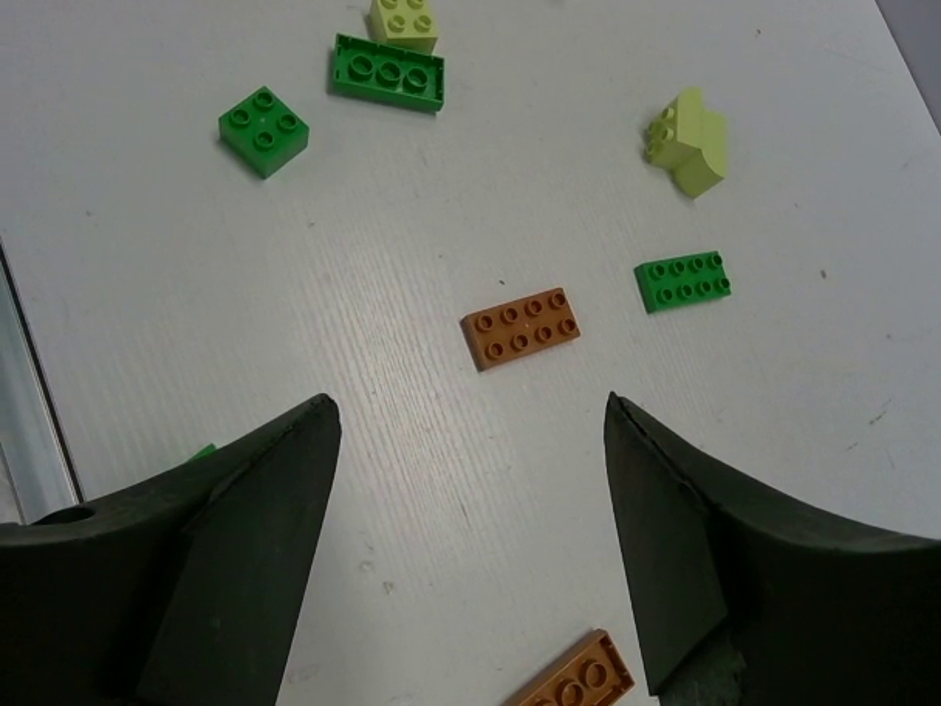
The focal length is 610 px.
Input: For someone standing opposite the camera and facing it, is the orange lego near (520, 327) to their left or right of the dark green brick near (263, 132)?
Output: Left.
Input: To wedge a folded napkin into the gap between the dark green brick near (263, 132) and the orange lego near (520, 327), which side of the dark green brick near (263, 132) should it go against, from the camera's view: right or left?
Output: Right.
